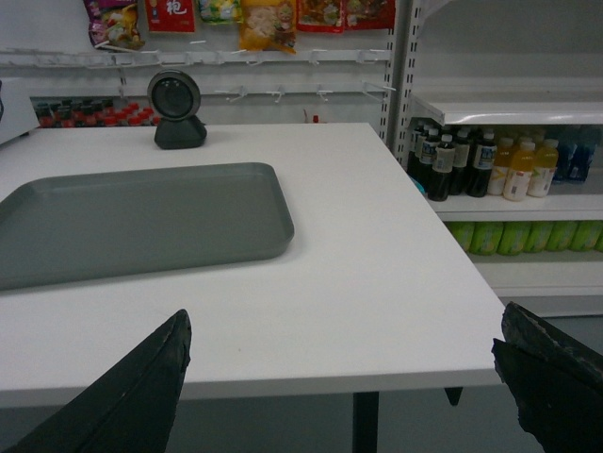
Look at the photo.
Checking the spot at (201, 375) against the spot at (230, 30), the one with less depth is the spot at (201, 375).
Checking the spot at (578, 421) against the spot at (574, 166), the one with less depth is the spot at (578, 421).
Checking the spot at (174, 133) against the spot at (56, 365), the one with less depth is the spot at (56, 365).
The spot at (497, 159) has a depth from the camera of 1235 millimetres.
